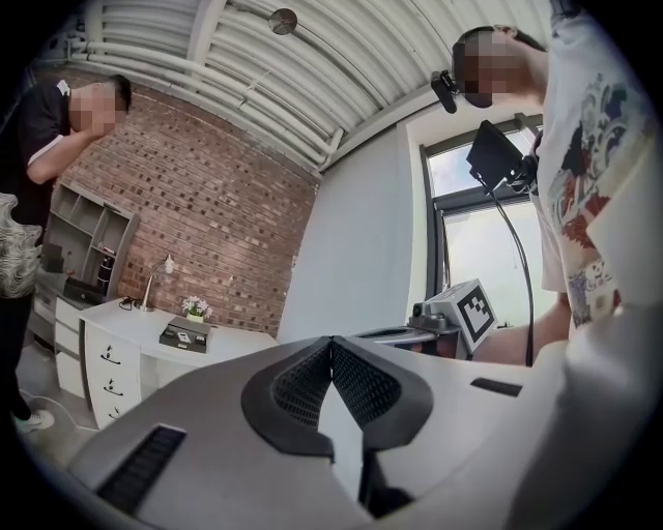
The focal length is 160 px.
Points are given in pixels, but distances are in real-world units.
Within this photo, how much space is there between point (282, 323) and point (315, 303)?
0.47 metres

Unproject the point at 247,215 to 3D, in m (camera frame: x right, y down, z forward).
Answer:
(-0.729, -0.409, 1.273)

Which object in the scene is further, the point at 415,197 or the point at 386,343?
the point at 415,197

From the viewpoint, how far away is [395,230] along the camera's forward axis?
0.88 meters

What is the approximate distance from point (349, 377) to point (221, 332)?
1.22 metres

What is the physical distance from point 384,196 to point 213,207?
1.35 metres

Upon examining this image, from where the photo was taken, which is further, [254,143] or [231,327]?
[254,143]

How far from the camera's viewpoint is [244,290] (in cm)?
122.8

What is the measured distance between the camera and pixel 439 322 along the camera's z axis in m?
0.16

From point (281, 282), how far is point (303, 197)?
955 mm

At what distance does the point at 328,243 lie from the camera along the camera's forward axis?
4.237ft

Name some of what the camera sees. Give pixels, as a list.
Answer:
- tray (188,332)

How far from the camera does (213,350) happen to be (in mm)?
647

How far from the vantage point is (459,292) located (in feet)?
0.51

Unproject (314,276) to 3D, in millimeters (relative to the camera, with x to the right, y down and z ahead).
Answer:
(-120, 125, 1272)

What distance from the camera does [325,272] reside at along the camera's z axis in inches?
46.91

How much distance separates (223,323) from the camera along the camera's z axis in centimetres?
108.2

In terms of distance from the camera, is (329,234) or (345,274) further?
(329,234)
